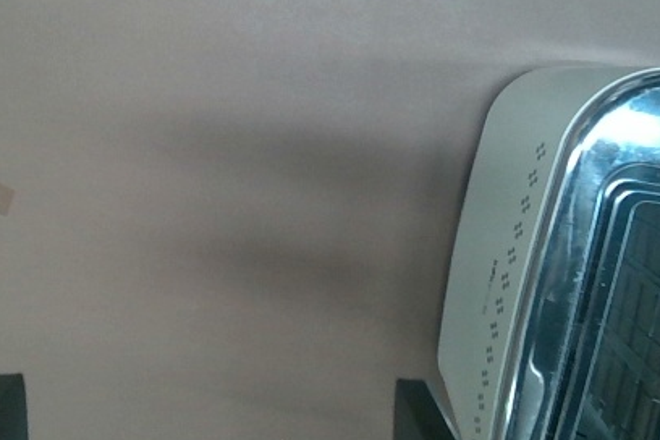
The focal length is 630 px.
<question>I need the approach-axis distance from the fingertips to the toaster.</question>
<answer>10.5 cm</answer>
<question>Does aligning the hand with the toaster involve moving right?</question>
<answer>yes</answer>
